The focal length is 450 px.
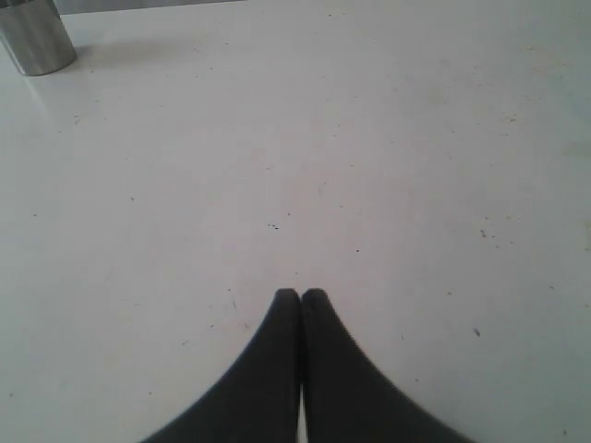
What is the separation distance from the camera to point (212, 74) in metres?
0.518

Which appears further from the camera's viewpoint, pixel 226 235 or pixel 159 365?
pixel 226 235

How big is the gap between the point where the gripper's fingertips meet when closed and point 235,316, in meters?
0.152

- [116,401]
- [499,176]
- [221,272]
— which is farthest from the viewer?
[499,176]

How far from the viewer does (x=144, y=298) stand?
27.8 cm

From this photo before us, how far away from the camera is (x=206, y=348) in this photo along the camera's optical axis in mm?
249

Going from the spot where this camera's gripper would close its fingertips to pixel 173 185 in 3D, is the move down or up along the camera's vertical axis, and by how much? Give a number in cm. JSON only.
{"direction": "up", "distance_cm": 4.5}

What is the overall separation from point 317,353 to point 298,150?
12.26 inches

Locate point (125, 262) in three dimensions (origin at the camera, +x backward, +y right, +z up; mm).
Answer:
(-303, -112, -41)

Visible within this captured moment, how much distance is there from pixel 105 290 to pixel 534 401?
0.798 feet

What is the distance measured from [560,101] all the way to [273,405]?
44.4 cm

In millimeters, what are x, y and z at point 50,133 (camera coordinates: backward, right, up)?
(-443, -235, 66)

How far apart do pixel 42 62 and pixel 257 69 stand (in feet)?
0.826

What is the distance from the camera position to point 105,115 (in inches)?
18.15

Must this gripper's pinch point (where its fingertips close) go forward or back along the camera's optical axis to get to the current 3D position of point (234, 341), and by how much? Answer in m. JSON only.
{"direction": "forward", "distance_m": 0.131}

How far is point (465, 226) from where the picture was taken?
12.00 inches

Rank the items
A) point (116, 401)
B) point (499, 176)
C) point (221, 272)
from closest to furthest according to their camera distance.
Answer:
point (116, 401) → point (221, 272) → point (499, 176)

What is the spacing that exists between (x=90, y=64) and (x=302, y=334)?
22.52 inches

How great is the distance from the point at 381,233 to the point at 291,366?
232 mm

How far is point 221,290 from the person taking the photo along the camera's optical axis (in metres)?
0.279

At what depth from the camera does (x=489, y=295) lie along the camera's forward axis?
26.1 centimetres

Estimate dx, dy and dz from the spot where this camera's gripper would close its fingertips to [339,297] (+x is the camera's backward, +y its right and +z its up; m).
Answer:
(-0.147, 0.025, -0.025)

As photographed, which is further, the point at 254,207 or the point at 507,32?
the point at 507,32

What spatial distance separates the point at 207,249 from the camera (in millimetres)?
306

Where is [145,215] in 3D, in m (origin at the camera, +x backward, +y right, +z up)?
(-0.338, -0.110, -0.011)

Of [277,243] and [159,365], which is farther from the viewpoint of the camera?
[277,243]

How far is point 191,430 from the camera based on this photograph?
6.1 centimetres
